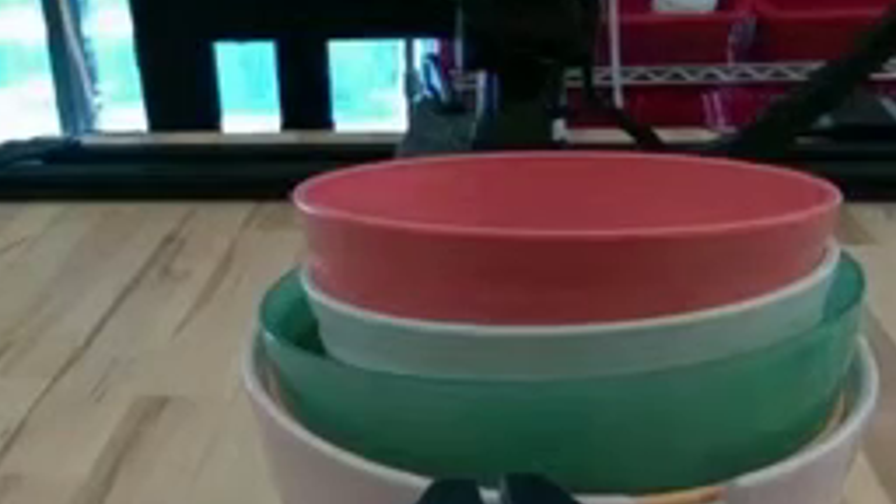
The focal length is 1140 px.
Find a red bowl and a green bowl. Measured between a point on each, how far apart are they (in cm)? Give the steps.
Red bowl: pixel (484, 239), depth ≈ 25.7 cm
Green bowl: pixel (656, 432), depth ≈ 26.5 cm
Gap in the image plane ≈ 6.0 cm
Depth gap = 26.5 - 25.7 = 0.8 cm
Straight-line distance = sqrt(gap in the image plane^2 + depth gap^2) = sqrt(6.0^2 + 0.8^2) = 6.1 cm
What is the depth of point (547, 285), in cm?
25.9
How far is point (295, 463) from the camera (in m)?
0.291
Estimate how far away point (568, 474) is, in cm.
26.6
